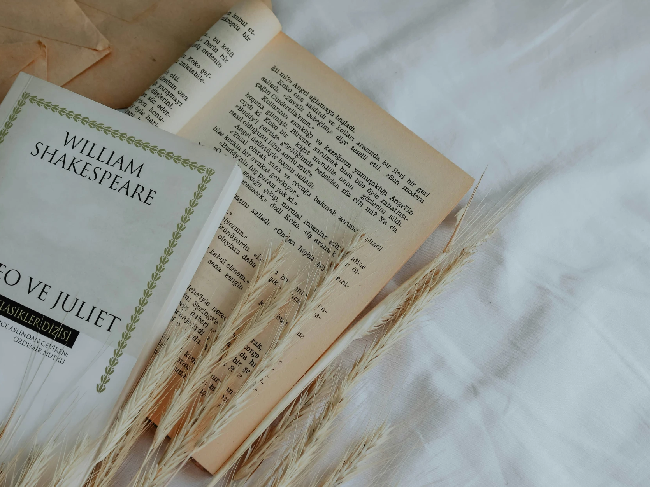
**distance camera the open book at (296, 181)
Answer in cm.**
39.8 cm

